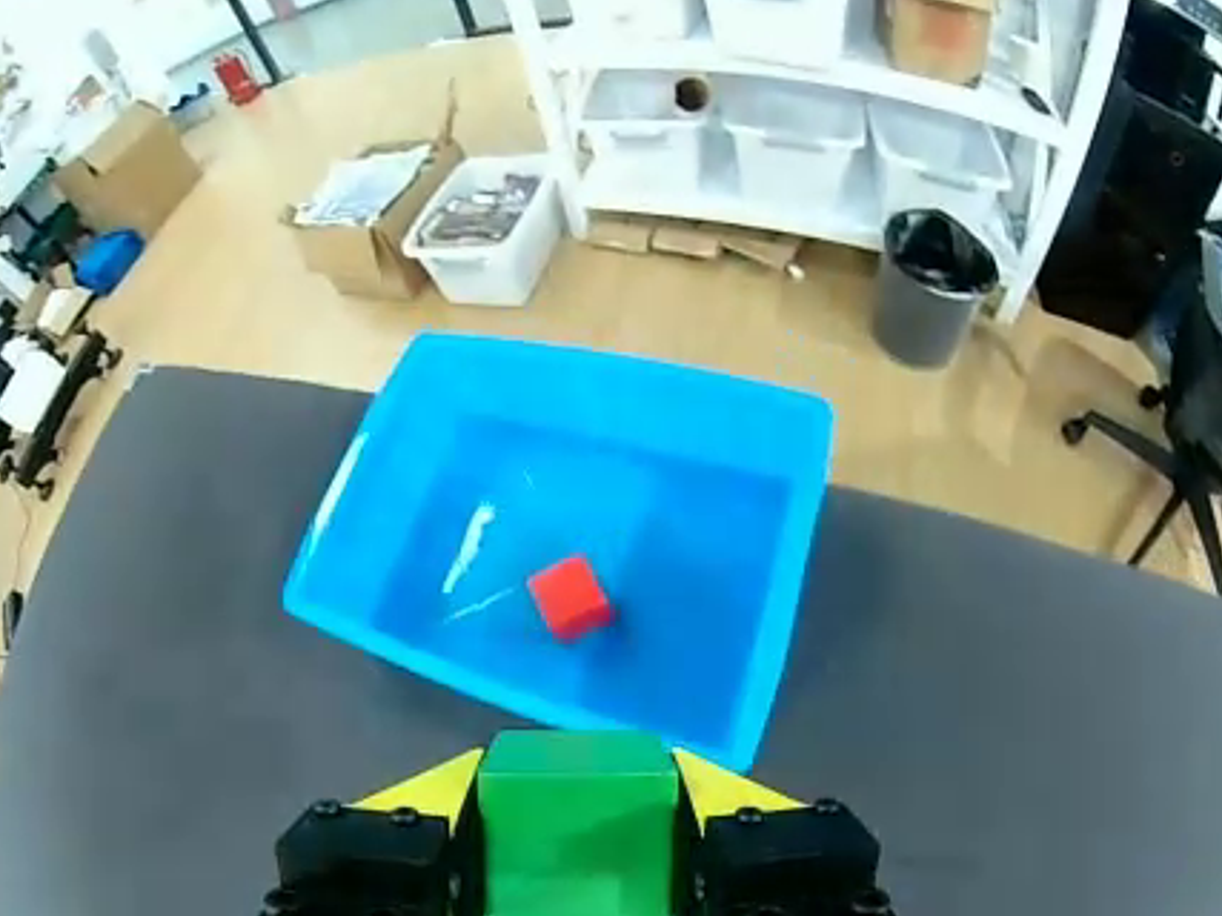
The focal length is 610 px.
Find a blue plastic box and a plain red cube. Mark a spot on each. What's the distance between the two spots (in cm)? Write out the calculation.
Blue plastic box: pixel (502, 456), depth ≈ 34.9 cm
Plain red cube: pixel (570, 599), depth ≈ 27.9 cm
Gap across the image ≈ 8.8 cm
Depth gap = 34.9 − 27.9 = 7.0 cm
Distance = √(gap across the image² + depth gap²) = √(8.8² + 7.0²) = 11.2 cm
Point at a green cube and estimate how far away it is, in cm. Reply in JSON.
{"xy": [576, 808], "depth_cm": 9.5}
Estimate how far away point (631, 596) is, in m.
0.307
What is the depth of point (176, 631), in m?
0.346
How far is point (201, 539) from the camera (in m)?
0.372
